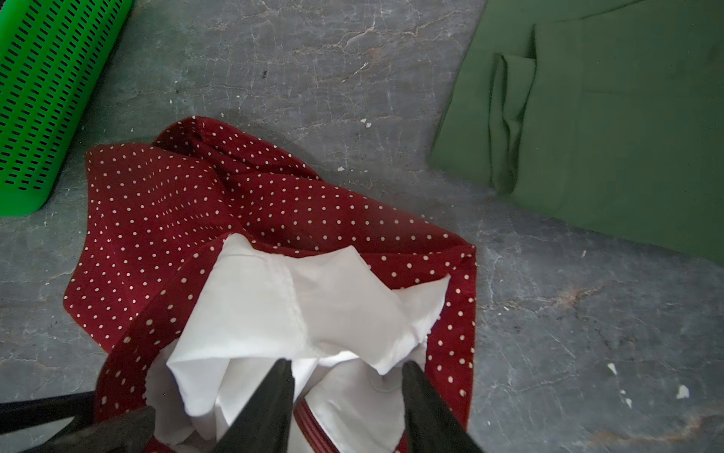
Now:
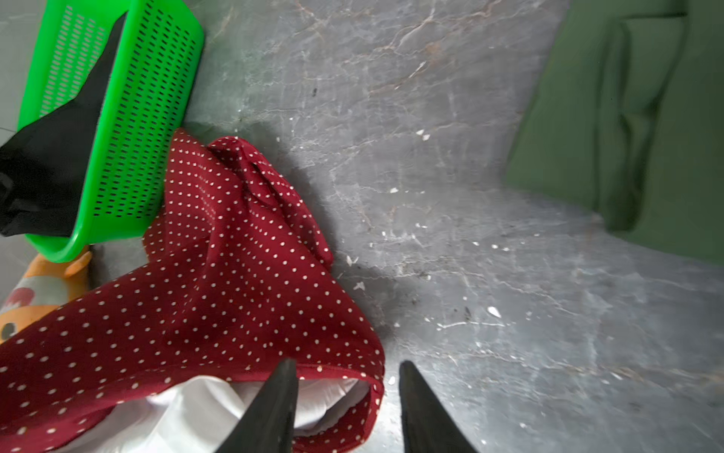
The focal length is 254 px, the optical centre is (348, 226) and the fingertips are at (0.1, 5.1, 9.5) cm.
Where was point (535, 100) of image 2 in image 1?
[449, 104]
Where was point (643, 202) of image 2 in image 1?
[518, 175]
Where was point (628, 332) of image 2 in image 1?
[512, 275]
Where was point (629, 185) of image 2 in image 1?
[509, 166]
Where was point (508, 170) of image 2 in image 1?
[432, 155]
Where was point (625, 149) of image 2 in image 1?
[506, 143]
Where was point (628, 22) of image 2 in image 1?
[506, 56]
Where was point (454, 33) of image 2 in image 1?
[390, 44]
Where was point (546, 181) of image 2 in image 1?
[458, 163]
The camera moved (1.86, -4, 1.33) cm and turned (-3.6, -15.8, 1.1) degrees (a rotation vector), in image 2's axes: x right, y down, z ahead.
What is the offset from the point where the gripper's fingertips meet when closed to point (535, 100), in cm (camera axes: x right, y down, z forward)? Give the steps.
In image 1: (449, 104)
Lens distortion: small
Corrected for the turn = (449, 104) rotated by (3.6, 15.8, -1.1) degrees = (546, 57)
Shift in y = 57 - 100 = -43 px
Pixels from centre = 57 - 226 = -169 px
Depth = (focal length * move down - pixels from centre * move ahead) / shift = (254 * (-4) - (-169) * 1.33) / (-43) = (-1016 - (-224.77)) / (-43) = -791.23 / (-43) = 18.4 cm
Right of the camera: about 13.6 cm
Down from the camera: about -8.6 cm
Offset = (right, down, depth) - fingertips = (13.6, -8.6, 18.4) - (0.1, 5.1, 9.5) = (13.5, -13.7, 8.9) cm
Between the fingers? no
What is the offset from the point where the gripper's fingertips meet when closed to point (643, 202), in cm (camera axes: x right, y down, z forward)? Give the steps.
In image 1: (518, 175)
Lens distortion: small
Corrected for the turn = (518, 175) rotated by (3.6, 15.8, -1.1) degrees = (650, 136)
Shift in y = 136 - 202 = -66 px
Pixels from centre = 136 - 226 = -90 px
Depth = (focal length * move down - pixels from centre * move ahead) / shift = (254 * (-4) - (-90) * 1.33) / (-66) = (-1016 - (-119.7)) / (-66) = -896.3 / (-66) = 13.6 cm
Right of the camera = (x - centre x) * depth / focal length = (643 - 348) * 13.6 / 254 = 15.8 cm
Down from the camera = (y - centre y) * depth / focal length = (202 - 226) * 13.6 / 254 = -1.3 cm
Offset = (right, down, depth) - fingertips = (15.8, -1.3, 13.6) - (0.1, 5.1, 9.5) = (15.7, -6.4, 4.1) cm
Between the fingers? no
